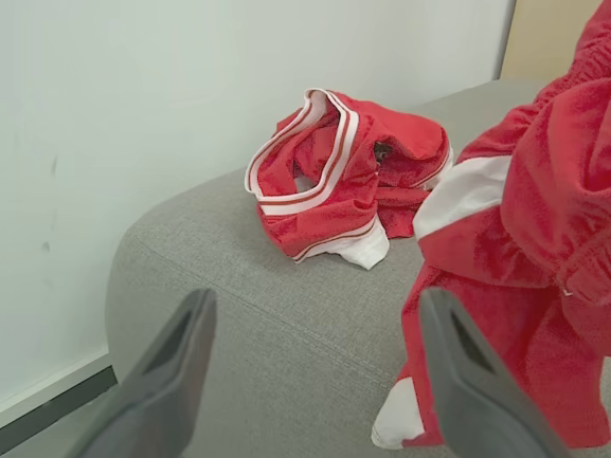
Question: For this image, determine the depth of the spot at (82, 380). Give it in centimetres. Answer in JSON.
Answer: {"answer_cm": 69.0}

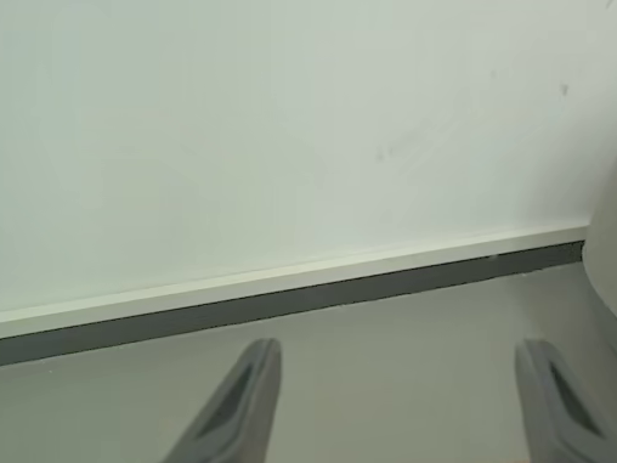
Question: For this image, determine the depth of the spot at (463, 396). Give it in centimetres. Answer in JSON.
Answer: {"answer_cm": 60.9}

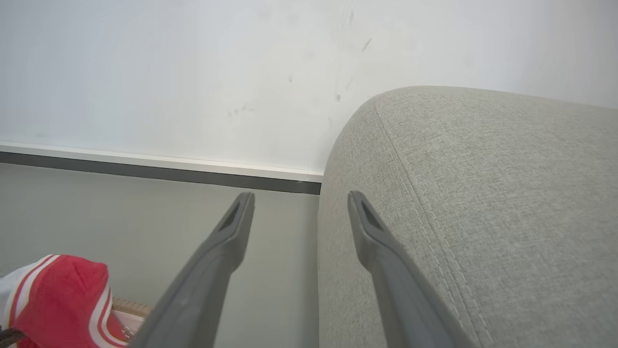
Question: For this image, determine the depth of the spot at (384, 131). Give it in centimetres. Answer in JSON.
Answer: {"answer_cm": 21.6}

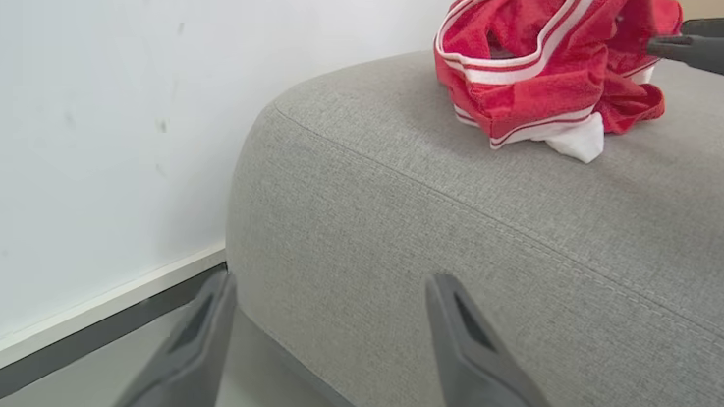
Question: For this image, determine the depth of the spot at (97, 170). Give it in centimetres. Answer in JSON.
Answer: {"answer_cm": 45.7}

